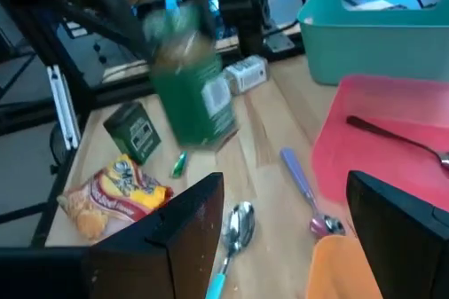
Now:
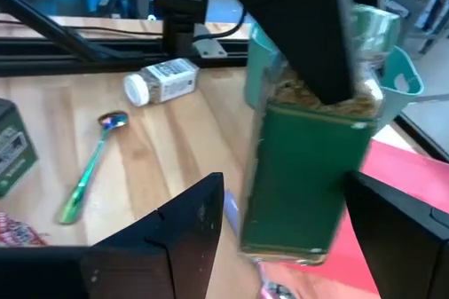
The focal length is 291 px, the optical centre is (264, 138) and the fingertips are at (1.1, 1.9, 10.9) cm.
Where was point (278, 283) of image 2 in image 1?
[328, 215]
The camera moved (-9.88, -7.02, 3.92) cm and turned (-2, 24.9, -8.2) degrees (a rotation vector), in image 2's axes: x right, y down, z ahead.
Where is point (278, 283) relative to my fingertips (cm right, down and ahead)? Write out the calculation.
Match in image 1: (328, 215)
Lens distortion: small
Corrected for the turn = (328, 215) rotated by (2, -24.9, 8.2) degrees = (189, 204)
Disparity in x = 189 - 278 = -89 px
Pixels from centre = 189 - 264 = -75 px
Depth = (focal length · move right - pixels from centre · move ahead) / disparity = (291 · (-9.88) - (-75) · 3.92) / (-89) = (-2875.08 - (-294)) / (-89) = -2581.08 / (-89) = 29.0 cm
Right of the camera ≈ 1.4 cm
Down from the camera ≈ 14.6 cm
From the fingertips = (right, down, depth) - fingertips = (1.4, 14.6, 29.0) - (1.1, 1.9, 10.9) = (0.3, 12.7, 18.1) cm
Between the fingers? no
